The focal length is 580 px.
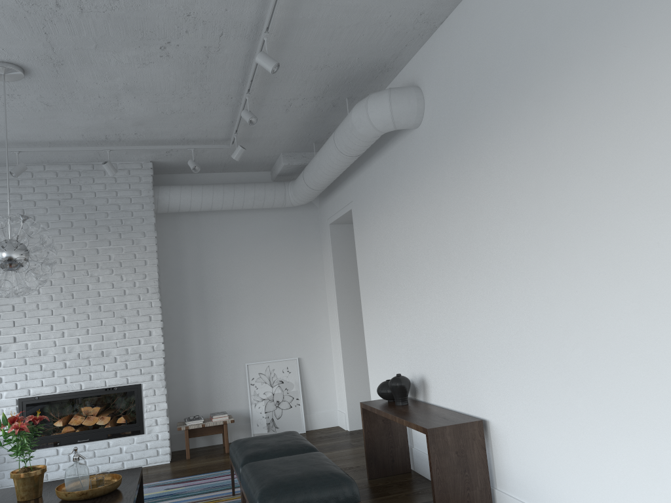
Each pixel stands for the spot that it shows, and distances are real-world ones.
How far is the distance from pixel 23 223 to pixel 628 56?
354 centimetres

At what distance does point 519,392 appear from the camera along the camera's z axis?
3.30 metres

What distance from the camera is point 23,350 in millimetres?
5815

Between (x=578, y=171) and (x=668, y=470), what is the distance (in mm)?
1318

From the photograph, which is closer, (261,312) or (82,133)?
(82,133)

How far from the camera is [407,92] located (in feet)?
13.9

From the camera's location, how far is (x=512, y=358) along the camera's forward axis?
11.0 feet

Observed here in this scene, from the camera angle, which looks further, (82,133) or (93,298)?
(93,298)

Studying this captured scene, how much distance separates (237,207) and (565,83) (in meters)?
4.61

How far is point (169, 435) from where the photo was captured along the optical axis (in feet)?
19.9

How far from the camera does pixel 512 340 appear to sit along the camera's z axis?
3331 mm

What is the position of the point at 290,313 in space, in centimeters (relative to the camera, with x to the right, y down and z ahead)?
(-55, 76, 715)

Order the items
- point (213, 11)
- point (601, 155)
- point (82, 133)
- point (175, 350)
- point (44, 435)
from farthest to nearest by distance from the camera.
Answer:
point (175, 350)
point (44, 435)
point (82, 133)
point (213, 11)
point (601, 155)

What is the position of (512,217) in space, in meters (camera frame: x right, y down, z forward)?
(0.99, -0.19, 3.26)

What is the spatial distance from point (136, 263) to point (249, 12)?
3.49 metres

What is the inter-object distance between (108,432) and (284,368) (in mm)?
2062

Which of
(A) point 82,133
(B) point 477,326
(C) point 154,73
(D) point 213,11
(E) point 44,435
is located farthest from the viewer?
(E) point 44,435

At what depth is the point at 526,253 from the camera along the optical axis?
315 cm

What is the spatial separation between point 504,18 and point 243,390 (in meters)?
5.13

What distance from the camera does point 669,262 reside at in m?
2.25

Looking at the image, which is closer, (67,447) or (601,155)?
(601,155)

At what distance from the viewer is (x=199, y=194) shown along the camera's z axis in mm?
6569

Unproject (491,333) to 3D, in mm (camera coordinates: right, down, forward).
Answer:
(952, 503, 3555)
